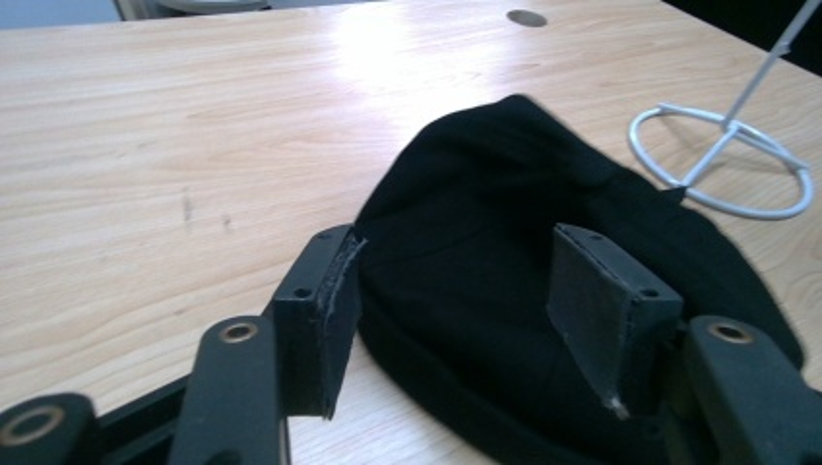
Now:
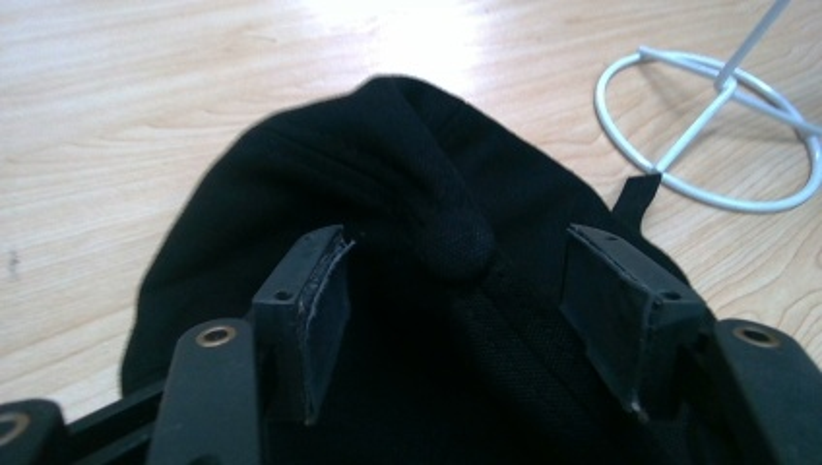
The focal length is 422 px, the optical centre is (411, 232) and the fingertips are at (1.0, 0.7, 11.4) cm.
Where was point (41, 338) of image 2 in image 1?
[253, 270]
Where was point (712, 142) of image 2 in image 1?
[722, 171]
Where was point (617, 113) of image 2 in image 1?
[646, 148]
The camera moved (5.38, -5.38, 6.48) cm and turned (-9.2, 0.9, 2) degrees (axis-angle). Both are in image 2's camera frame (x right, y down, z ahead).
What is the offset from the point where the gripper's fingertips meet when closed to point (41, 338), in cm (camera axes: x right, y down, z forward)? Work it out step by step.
Same point in image 1: (253, 270)
Lens distortion: small
Corrected for the turn = (253, 270) rotated by (9.2, -0.9, -2) degrees = (246, 208)
Disparity in x = 246 - 41 = 205 px
Pixels from centre = 246 - 411 = -165 px
Depth = (focal length * move right - pixels from centre * move ahead) / disparity = (422 * 5.38 - (-165) * 6.48) / 205 = (2270.36 - (-1069.2)) / 205 = 3339.56 / 205 = 16.3 cm
Right of the camera = (x - centre x) * depth / focal length = (41 - 411) * 16.3 / 422 = -14.3 cm
Down from the camera = (y - centre y) * depth / focal length = (338 - 232) * 16.3 / 422 = 4.1 cm
Offset = (right, down, depth) - fingertips = (-14.3, 4.1, 16.3) - (1.0, 0.7, 11.4) = (-15.3, 3.4, 4.9) cm
Between the fingers? no
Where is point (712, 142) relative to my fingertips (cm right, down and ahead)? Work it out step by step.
Same point in image 1: (722, 171)
Lens distortion: small
Corrected for the turn = (722, 171) rotated by (9.2, -0.9, -2) degrees = (720, 89)
Disparity in y = 89 - 142 = -53 px
Pixels from centre = 89 - 232 = -143 px
Depth = (focal length * move down - pixels from centre * move ahead) / disparity = (422 * (-5.38) - (-143) * 6.48) / (-53) = (-2270.36 - (-926.64)) / (-53) = -1343.72 / (-53) = 25.4 cm
Right of the camera: about 18.4 cm
Down from the camera: about -5.5 cm
Offset = (right, down, depth) - fingertips = (18.4, -5.5, 25.4) - (1.0, 0.7, 11.4) = (17.4, -6.2, 14.0) cm
Between the fingers? no
